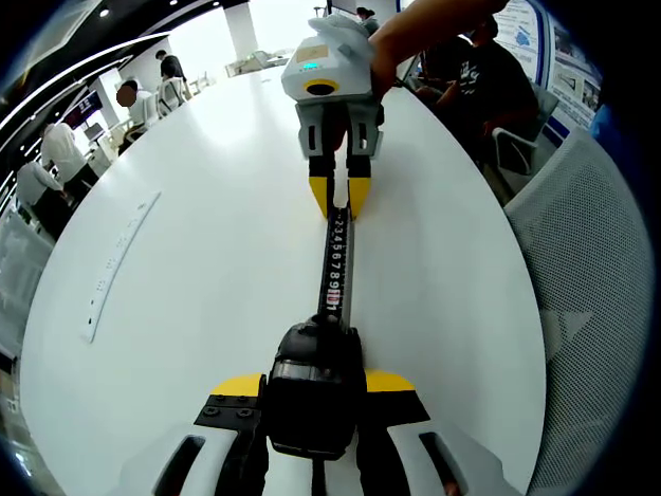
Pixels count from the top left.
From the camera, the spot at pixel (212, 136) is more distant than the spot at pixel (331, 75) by 31.1 cm.
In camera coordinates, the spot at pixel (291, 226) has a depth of 24.3 cm.
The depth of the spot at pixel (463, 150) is 34.1 cm.
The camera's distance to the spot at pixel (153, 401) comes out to 12.9 cm.
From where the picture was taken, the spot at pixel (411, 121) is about 41.5 cm away.
